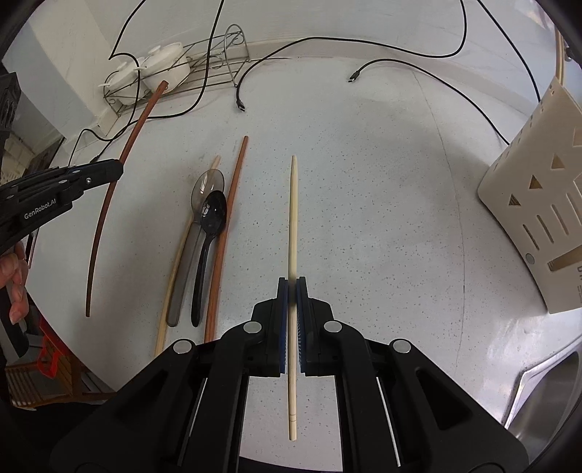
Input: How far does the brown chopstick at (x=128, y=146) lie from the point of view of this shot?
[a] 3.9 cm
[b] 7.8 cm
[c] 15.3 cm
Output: c
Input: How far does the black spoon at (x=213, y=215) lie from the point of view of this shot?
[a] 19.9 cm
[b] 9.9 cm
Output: a
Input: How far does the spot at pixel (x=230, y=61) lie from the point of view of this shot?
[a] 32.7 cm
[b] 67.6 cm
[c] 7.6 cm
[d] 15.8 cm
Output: a
